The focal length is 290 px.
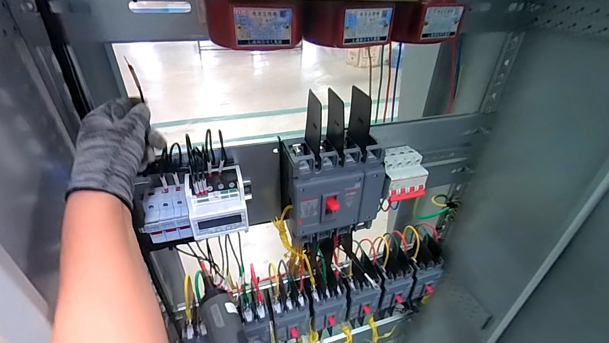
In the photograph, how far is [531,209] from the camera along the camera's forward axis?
0.531m

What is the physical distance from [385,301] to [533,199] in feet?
1.204

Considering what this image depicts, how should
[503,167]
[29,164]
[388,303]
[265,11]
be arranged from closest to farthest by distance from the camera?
[265,11] < [29,164] < [503,167] < [388,303]

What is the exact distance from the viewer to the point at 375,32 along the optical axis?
27.3 centimetres

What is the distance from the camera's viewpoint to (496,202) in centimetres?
60.4

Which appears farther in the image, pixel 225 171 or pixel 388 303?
pixel 388 303

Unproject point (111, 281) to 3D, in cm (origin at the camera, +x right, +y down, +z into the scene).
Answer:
(-15.7, 8.9, 24.3)

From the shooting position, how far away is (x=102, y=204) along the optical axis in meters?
0.255

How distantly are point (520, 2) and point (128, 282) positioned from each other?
64.3 centimetres

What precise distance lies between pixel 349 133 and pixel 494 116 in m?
0.323

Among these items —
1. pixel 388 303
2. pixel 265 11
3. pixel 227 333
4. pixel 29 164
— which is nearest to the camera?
pixel 265 11

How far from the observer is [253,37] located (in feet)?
0.810

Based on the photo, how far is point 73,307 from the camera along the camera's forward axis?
22.7cm

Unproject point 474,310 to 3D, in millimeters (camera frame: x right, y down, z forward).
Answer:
(402, 328, 691)

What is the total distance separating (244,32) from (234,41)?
0.037 ft

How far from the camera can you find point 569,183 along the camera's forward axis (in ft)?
1.452

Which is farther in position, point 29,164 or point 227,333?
point 29,164

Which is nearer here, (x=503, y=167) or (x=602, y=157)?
(x=602, y=157)

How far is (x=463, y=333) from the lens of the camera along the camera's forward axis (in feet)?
2.467

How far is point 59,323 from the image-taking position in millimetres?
224

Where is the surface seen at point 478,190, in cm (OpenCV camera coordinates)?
(37.6, 3.9, 62.8)

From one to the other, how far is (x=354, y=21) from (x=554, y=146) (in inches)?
16.91

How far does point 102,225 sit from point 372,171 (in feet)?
1.089
